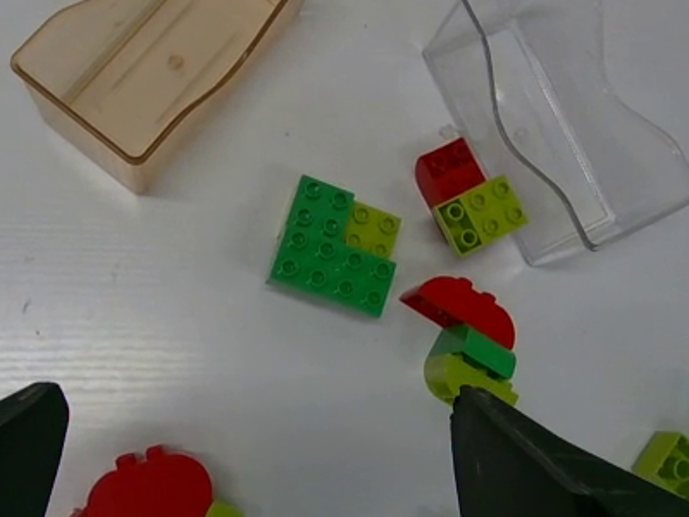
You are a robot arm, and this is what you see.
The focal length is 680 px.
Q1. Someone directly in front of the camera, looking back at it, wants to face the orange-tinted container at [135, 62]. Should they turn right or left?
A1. Right.

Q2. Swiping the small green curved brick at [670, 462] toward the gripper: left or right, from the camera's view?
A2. Left.

